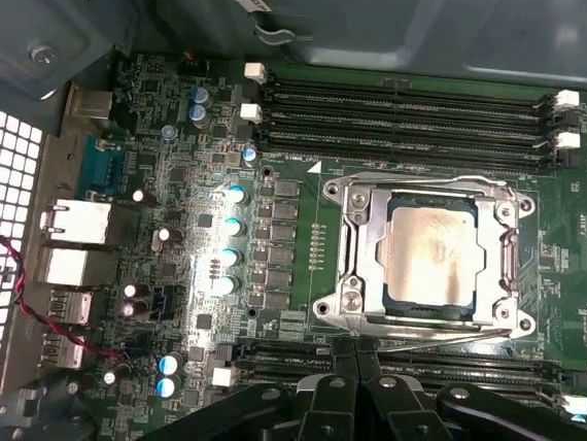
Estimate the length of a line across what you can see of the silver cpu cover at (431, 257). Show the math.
True size ≈ 8.3 cm
Edge pixels: (339, 254), (518, 260)
Apparent size = √((518 - 339)² + (260 - 254)²) = 179 px
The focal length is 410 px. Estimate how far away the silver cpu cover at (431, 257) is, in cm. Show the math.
Depth = focal length × true size / apparent size = 410 × 8.3 / 179 = 19.0 cm
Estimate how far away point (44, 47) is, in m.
0.131
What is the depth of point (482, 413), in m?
0.098
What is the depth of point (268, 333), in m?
0.185
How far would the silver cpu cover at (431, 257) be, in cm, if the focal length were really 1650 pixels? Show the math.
Depth = focal length × true size / apparent size = 1650 × 8.3 / 179 = 76.5 cm
